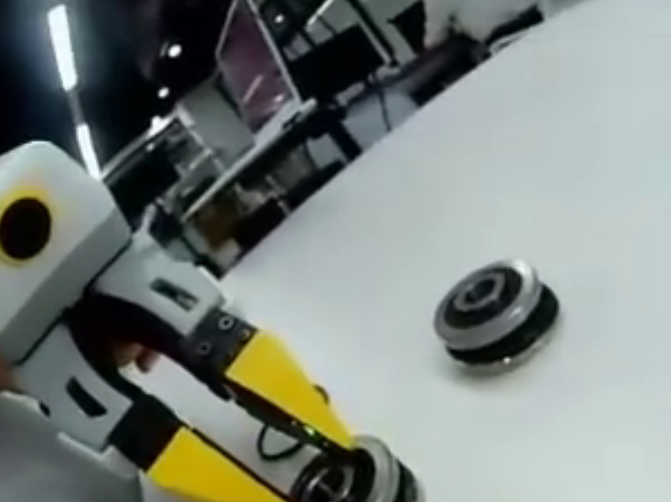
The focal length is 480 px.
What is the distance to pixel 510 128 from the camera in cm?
37.0

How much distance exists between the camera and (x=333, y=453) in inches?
5.35

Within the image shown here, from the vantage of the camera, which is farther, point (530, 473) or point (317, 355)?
point (317, 355)

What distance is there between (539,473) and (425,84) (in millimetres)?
2122

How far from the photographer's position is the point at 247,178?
0.75 metres

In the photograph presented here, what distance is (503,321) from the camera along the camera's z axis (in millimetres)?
142

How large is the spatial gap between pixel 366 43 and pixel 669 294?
2.89m

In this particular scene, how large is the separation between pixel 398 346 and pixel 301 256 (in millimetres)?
249

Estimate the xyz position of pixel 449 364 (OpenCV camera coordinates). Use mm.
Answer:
(43, 43, 171)

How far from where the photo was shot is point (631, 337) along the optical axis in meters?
0.12

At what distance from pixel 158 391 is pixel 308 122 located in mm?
493

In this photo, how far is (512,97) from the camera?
18.01 inches

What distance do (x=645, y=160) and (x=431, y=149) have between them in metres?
0.29

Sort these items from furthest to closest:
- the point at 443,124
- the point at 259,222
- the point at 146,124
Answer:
1. the point at 146,124
2. the point at 259,222
3. the point at 443,124

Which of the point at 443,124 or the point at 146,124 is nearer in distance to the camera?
the point at 443,124

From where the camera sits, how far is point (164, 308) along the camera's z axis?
6.37 inches

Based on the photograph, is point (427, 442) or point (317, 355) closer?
point (427, 442)

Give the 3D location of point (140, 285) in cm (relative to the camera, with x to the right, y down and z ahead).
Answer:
(-7.3, 1.2, 16.6)

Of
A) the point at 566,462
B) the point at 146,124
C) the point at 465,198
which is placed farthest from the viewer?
the point at 146,124

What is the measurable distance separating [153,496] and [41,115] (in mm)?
4095

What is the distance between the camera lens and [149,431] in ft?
0.45

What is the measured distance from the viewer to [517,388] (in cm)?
13.7

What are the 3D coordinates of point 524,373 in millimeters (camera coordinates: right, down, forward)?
(61, 39, 141)
